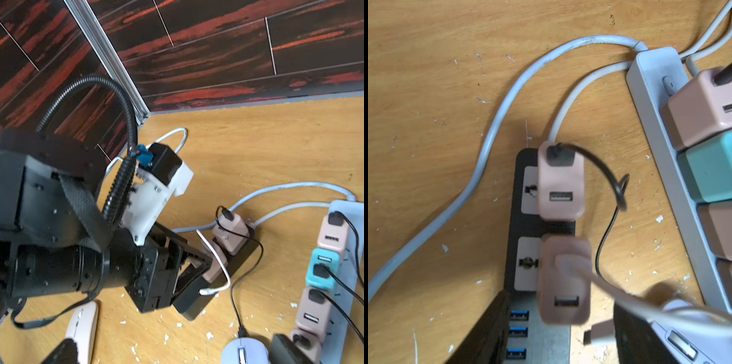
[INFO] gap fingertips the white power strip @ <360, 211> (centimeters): 32.5
